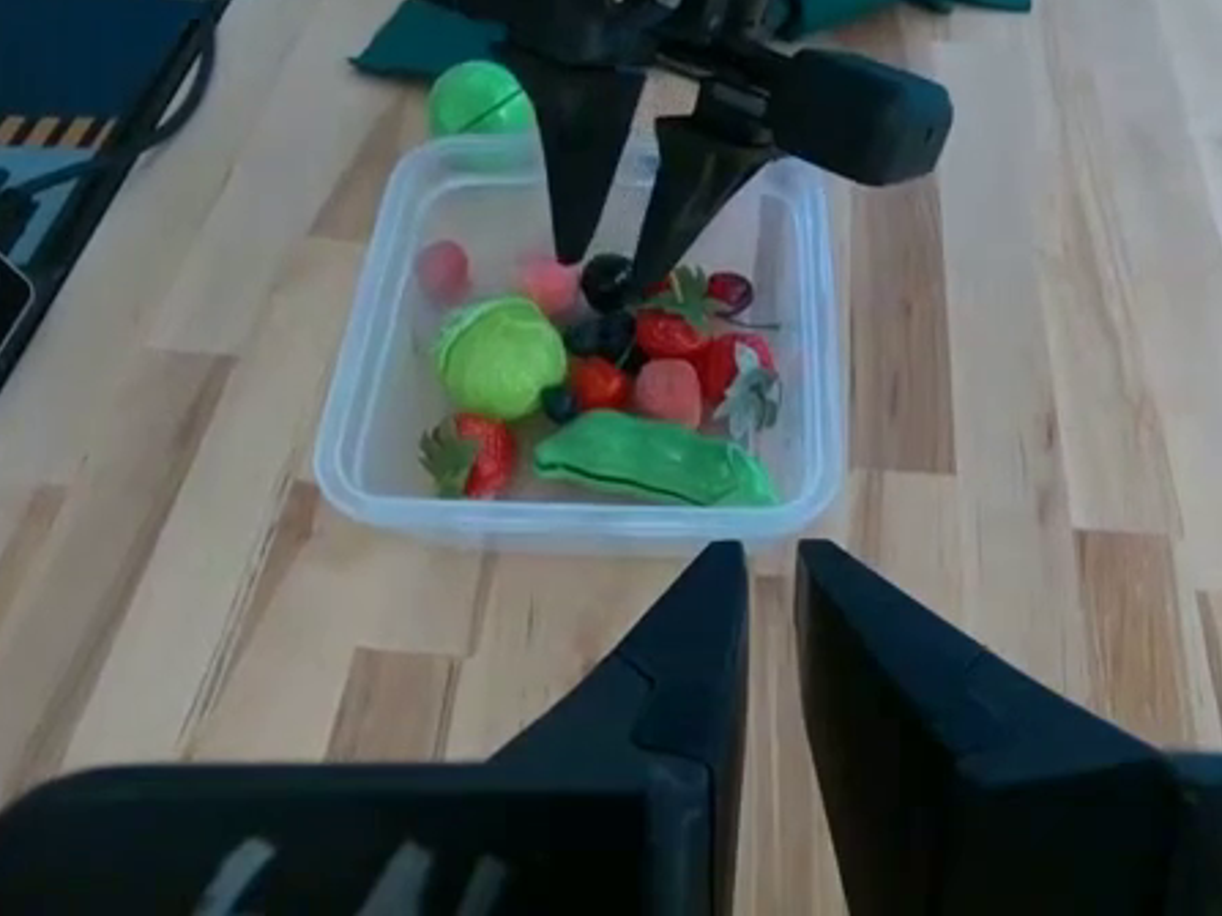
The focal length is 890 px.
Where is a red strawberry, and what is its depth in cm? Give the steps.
Location: (471, 441)
Edge pixels: (422, 455), (515, 455)
Span in the image = 515 - 422 = 93 px
Physical span ~ 3.6 cm
Distance = focal length * physical span / span in the image = 890 * 3.6 / 93 = 34.5 cm
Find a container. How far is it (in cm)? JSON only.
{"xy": [466, 192], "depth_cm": 42.5}
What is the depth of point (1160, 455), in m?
0.36
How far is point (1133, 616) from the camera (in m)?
0.33
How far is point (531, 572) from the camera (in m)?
0.33
